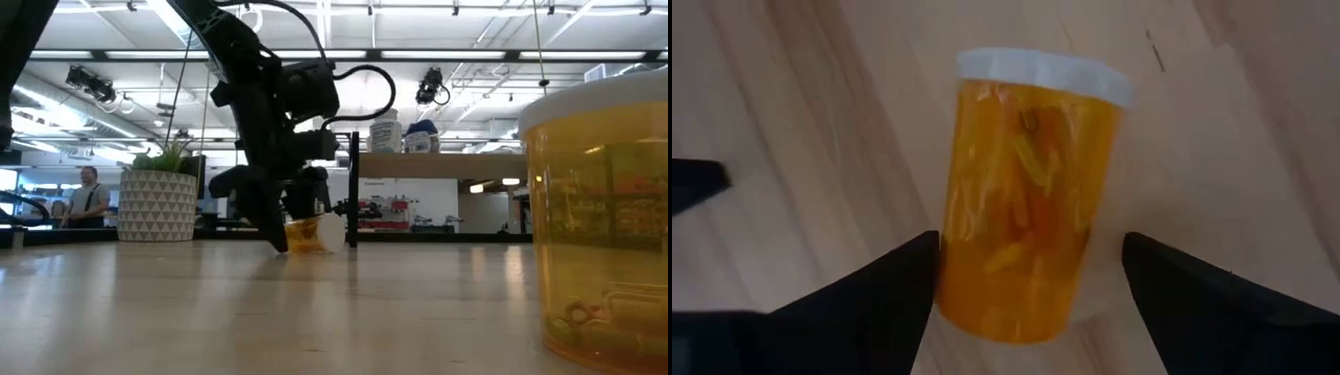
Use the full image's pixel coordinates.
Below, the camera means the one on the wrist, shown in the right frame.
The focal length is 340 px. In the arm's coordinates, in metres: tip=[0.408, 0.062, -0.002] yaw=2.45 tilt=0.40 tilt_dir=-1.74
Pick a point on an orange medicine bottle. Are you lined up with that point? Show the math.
Orange medicine bottle: at (1027, 187)
Spot straight below the gripper: (1039, 249)
Error right in the image ~ 0.000 m
Error up in the image ~ 0.020 m
Image right, in the arm's axes = (cos(yaw), sin(yaw)) = (cos(2.45), sin(2.45)) = (-0.770, 0.638)
Image up, in the arm's axes = (-sin(yaw), cos(yaw)) = (-0.638, -0.770)
Move = error right * image right + error up * image up = 0.000 * (-0.770, 0.638) + 0.020 * (-0.638, -0.770) = (-0.013, -0.015) m
Target = tip + move = (0.408, 0.062) + (-0.013, -0.015) = (0.395, 0.047) m
Distance to move = sqrt((-0.013)**2 + (-0.015)**2) = 0.01985 m
Lined up (within 0.02 m)? 0.01985 < 0.02, so yes
